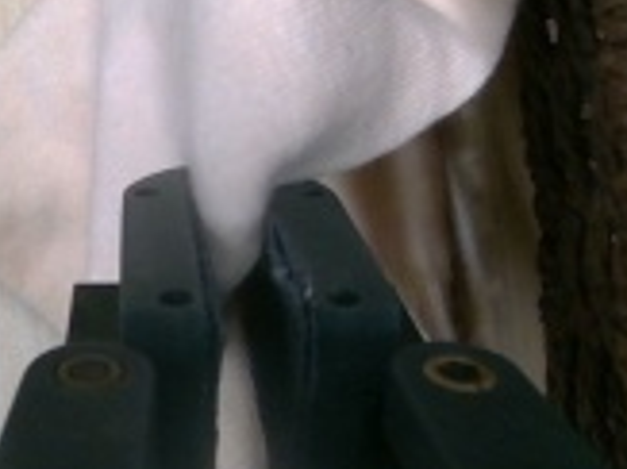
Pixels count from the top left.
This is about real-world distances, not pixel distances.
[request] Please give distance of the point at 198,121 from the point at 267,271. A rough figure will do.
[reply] 3 cm
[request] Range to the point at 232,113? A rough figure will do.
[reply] 10 cm
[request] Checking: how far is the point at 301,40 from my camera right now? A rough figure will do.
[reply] 10 cm
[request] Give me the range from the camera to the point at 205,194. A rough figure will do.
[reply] 11 cm
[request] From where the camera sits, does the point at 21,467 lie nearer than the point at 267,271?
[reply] yes
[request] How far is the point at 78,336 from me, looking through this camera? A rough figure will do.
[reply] 8 cm
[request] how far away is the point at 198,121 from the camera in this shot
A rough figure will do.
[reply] 11 cm
